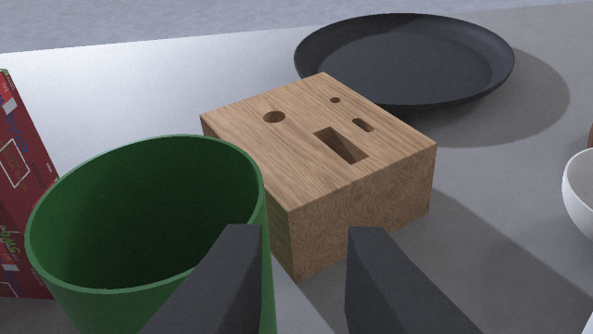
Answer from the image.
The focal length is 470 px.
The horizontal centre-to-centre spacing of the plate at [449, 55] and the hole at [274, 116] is 22 cm.
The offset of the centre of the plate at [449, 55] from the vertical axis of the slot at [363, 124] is 21 cm.
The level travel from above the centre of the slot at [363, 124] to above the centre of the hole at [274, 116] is 7 cm.
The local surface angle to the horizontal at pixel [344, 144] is 89°.
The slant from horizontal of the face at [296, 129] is 0°.
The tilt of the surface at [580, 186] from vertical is 34°.
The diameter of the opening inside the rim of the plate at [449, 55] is 23 cm.
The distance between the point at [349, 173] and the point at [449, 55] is 32 cm.
